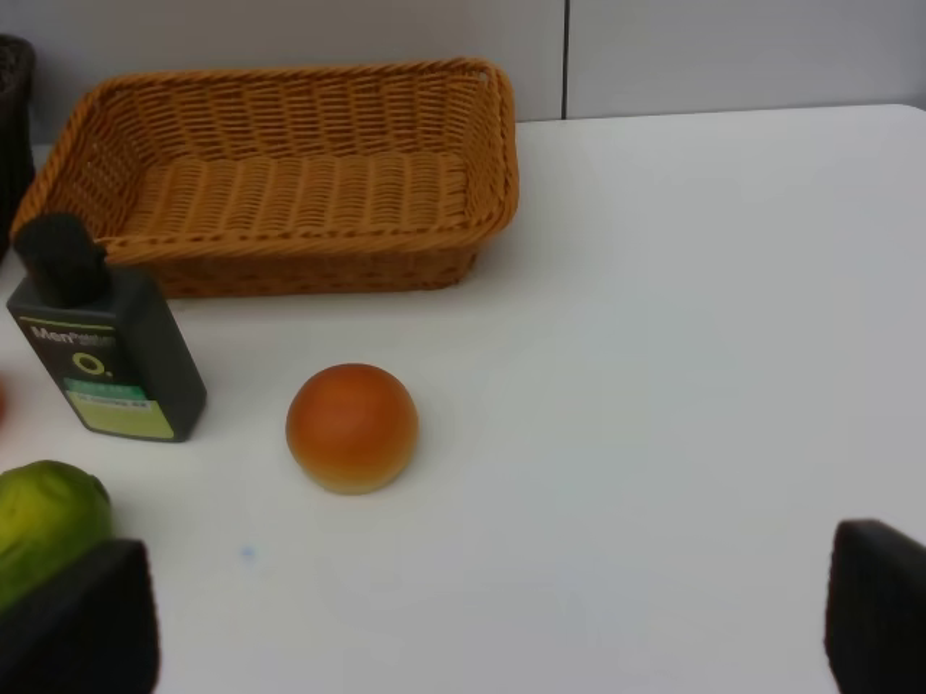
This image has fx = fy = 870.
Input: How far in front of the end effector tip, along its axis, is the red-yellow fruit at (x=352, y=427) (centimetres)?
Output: 27.4 cm ahead.
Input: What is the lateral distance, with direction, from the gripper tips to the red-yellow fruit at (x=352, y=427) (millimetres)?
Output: 56 mm to the left, approximately.
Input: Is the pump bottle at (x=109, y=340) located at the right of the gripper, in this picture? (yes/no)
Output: No.
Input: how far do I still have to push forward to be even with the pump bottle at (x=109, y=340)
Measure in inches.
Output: 11.0 in more.
